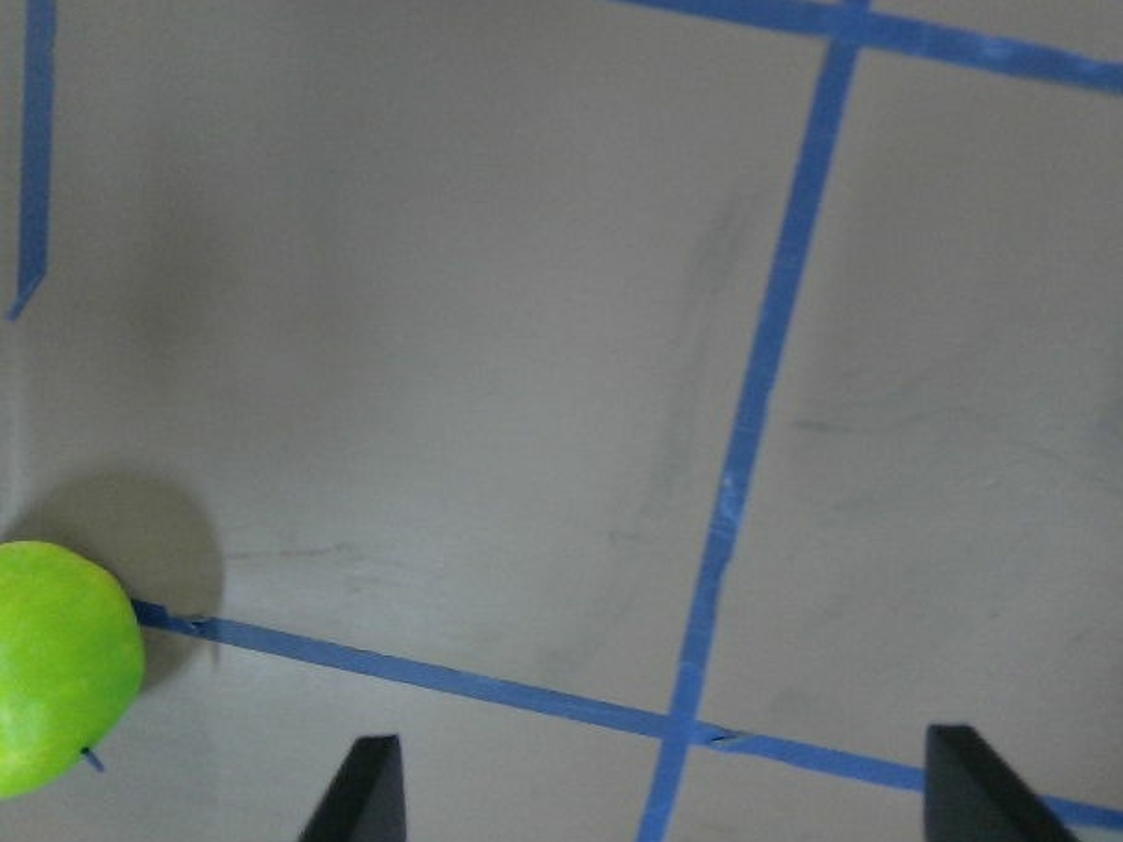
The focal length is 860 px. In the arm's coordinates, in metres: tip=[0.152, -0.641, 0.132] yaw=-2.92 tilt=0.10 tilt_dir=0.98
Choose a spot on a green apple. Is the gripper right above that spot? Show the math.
Green apple: pixel (71, 643)
Going straight down, the gripper lands at: (659, 538)
Offset right in the picture: about -0.189 m
Offset up in the picture: about -0.024 m
Picture right, in the arm's axes = (cos(yaw), sin(yaw)) = (cos(-2.92), sin(-2.92)) = (-0.976, -0.220)
Picture up, in the arm's axes = (-sin(yaw), cos(yaw)) = (0.220, -0.976)
Move = offset right * picture right + offset up * picture up = -0.189 * (-0.976, -0.220) + (-0.024) * (0.220, -0.976) = (0.179, 0.065) m
New position = tip + move = (0.152, -0.641) + (0.179, 0.065) = (0.331, -0.576) m
Distance to move = sqrt(0.179^2 + 0.065^2) = 0.190 m
Lined up (within 0.02 m)? 0.190 >= 0.02, so no
